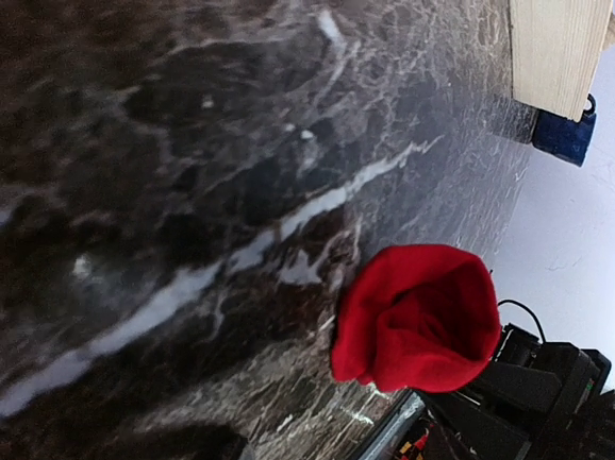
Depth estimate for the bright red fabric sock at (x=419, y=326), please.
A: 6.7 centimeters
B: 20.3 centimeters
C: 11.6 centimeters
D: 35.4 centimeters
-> C
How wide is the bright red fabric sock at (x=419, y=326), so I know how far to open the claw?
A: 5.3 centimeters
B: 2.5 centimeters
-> A
